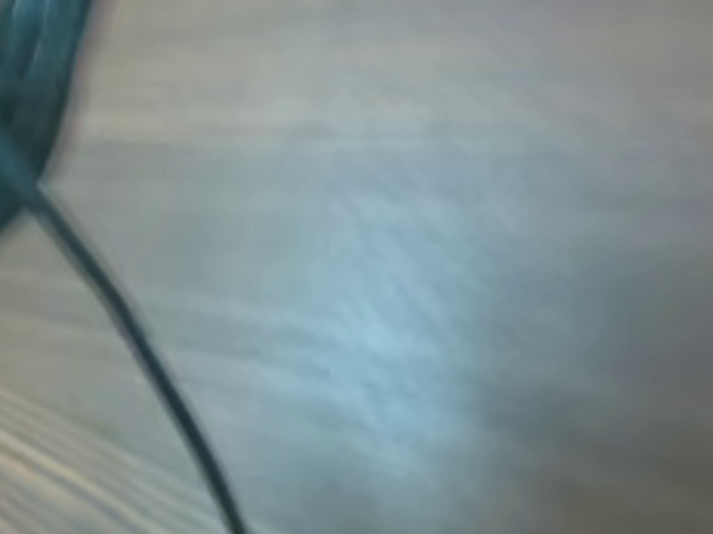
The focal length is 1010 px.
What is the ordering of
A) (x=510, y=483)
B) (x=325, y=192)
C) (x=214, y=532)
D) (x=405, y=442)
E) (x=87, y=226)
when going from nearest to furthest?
(x=510, y=483) < (x=405, y=442) < (x=214, y=532) < (x=325, y=192) < (x=87, y=226)

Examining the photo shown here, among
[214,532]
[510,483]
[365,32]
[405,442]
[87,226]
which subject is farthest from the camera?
[87,226]

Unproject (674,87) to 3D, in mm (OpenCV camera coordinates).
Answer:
(79, -45, 287)

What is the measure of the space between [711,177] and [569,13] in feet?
0.246

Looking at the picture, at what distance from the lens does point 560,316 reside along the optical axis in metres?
0.274

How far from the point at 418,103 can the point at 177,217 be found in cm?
10.2

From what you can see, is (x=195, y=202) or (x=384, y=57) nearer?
(x=384, y=57)

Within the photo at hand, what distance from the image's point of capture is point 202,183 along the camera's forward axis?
38.1 centimetres

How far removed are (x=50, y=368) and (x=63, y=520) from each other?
6.8 centimetres

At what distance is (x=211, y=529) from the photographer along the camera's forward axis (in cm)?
30.5

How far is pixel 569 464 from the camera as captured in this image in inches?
10.03

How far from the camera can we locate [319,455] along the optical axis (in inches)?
11.64

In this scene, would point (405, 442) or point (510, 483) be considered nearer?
point (510, 483)

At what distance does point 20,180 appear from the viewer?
18.7 centimetres

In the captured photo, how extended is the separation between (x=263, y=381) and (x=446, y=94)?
0.348ft

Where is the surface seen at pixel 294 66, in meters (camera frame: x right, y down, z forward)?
(-0.024, -0.074, 0.380)

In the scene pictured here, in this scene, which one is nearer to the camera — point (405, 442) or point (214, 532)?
point (405, 442)

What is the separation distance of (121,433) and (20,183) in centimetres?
17.7

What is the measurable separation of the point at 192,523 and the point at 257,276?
0.086 meters

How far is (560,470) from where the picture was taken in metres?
0.255

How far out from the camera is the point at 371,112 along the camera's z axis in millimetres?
347

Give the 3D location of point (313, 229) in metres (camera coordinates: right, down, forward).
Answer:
(-0.016, -0.012, 0.337)

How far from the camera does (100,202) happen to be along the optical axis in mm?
416
